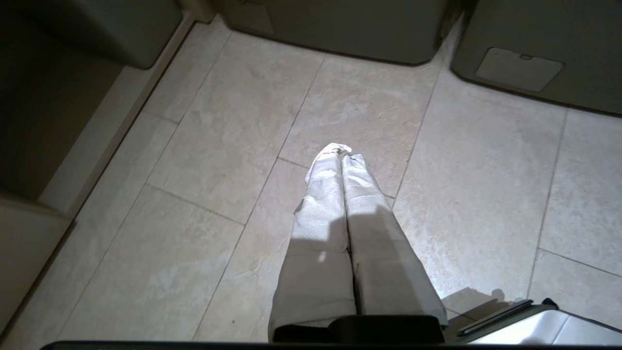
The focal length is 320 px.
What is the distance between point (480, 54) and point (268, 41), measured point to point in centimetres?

62.8cm

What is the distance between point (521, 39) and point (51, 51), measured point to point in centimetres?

141.6cm

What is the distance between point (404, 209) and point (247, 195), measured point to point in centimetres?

41.4cm

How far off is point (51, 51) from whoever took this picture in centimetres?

106.1cm

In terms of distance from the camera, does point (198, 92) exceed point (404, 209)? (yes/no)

yes

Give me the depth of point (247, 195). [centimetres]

85.1cm

